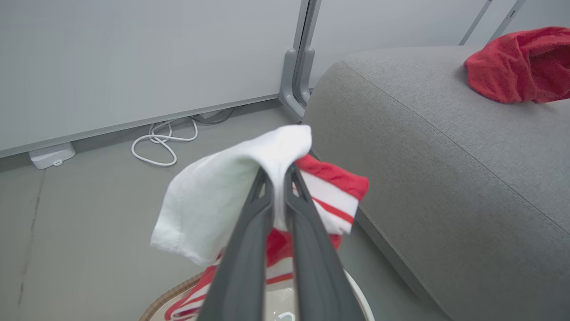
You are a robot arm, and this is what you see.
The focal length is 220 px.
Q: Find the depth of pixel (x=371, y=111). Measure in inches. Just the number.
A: 15.4
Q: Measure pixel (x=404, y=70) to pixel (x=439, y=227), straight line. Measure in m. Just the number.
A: 0.282
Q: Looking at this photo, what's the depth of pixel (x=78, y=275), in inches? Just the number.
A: 15.9
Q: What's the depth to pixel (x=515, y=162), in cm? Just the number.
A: 27.0
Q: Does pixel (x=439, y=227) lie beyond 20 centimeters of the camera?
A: yes
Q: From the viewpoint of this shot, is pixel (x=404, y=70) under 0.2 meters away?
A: no
